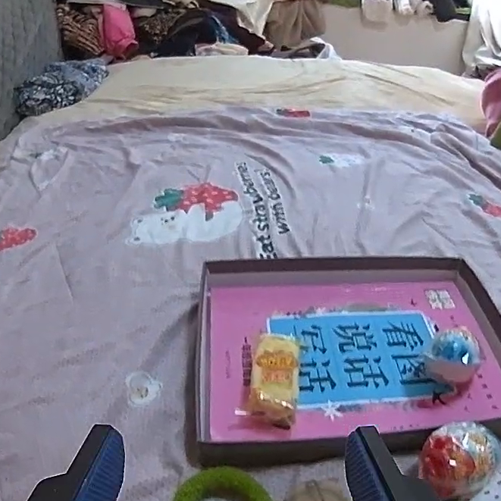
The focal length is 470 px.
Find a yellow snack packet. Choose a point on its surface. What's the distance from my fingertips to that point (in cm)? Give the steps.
Where the fingertips would meet: pixel (238, 435), depth ≈ 13.1 cm
Yellow snack packet: pixel (275, 382), depth ≈ 37.8 cm
Ahead = object depth - fingertip depth = 37.8 - 13.1 = 24.7 cm
Right of the fingertips ≈ 3.0 cm
Down from the fingertips ≈ 2.1 cm
Distance = √(ahead² + right² + down²) = √(24.7² + 3.0² + 2.1²) = 25.0 cm
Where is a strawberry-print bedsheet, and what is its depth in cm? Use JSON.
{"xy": [35, 263], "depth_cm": 53.9}
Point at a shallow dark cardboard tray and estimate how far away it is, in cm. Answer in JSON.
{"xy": [497, 316], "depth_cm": 43.2}
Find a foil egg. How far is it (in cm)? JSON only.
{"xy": [453, 358], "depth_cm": 35.8}
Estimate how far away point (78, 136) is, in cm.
85.9
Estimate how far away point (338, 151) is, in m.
0.773
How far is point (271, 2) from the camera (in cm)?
212.3
